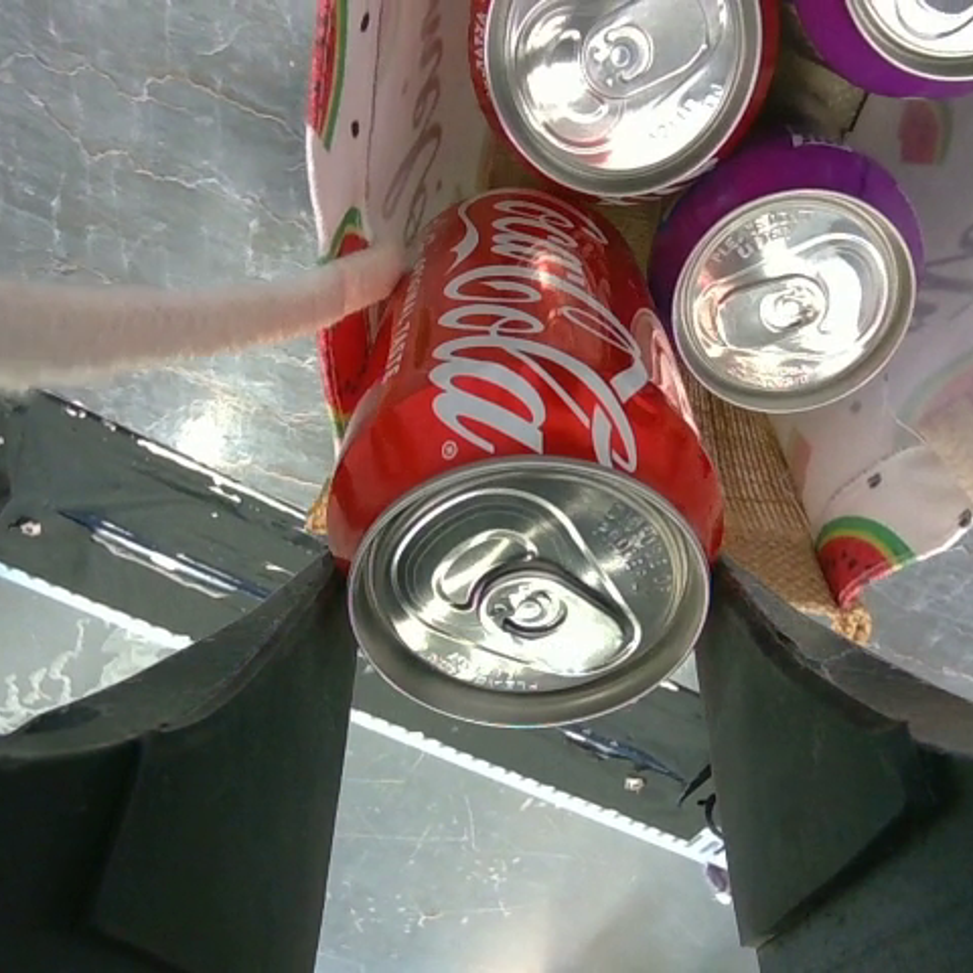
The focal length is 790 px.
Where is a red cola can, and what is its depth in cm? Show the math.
Location: (528, 507)
Edge pixels: (329, 532), (685, 401)
Size in pixels = sqrt((685 - 329)**2 + (532 - 401)**2) = 379 px
Actual size ~ 6.2 cm
Depth = focal length * actual size / size in pixels = 790 * 6.2 / 379 = 12.9 cm
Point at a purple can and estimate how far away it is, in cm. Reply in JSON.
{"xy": [789, 254], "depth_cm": 17.5}
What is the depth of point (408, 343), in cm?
13.8
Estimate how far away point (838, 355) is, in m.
0.188
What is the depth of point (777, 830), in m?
0.098
